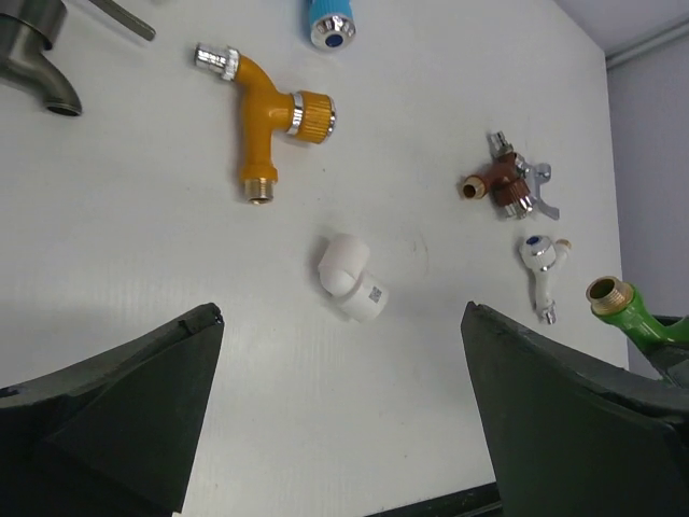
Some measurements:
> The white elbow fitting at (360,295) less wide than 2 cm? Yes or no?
no
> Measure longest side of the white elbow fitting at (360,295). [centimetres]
6.9 cm
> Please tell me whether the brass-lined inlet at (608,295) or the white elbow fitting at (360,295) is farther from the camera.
the white elbow fitting
